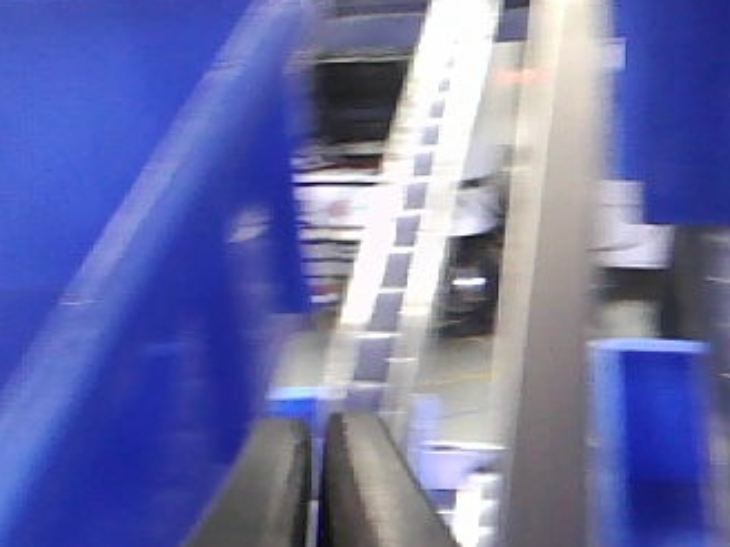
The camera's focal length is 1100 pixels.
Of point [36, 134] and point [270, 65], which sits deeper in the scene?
Comparing how far point [36, 134] and point [270, 65] are from the camera, the farther is point [36, 134].
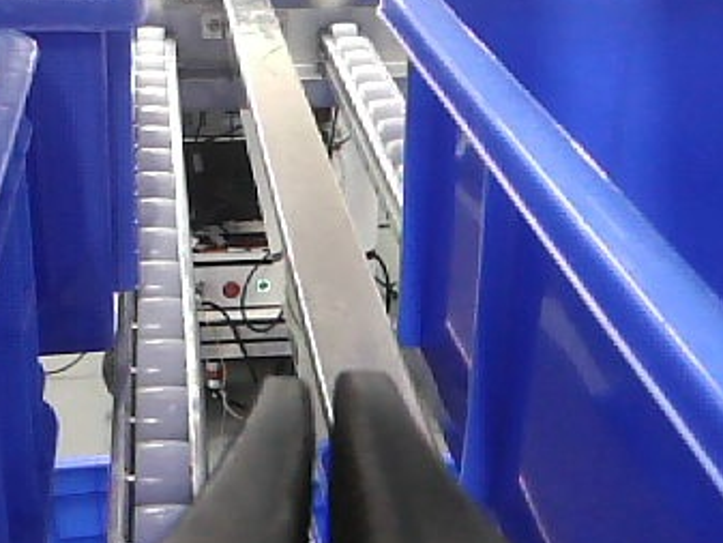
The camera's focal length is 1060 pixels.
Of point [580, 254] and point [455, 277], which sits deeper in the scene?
Comparing how far point [580, 254] and point [455, 277] are from the camera, the farther is point [455, 277].
